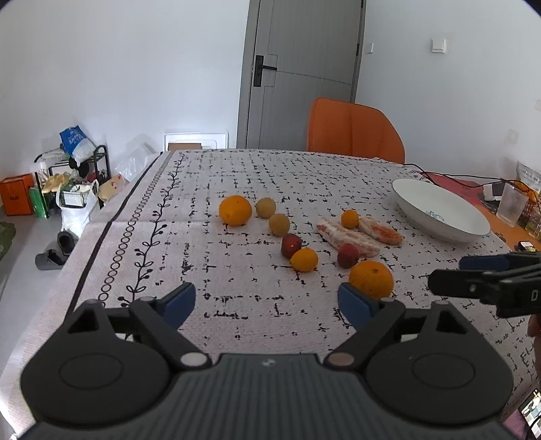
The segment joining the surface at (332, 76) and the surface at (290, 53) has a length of 365 mm.
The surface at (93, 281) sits 195 mm from the camera.
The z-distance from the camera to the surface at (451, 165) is 941 mm.
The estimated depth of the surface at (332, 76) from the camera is 1601 mm.
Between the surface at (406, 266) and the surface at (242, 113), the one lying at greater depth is the surface at (242, 113).
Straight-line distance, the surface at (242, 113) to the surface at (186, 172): 1380 mm.
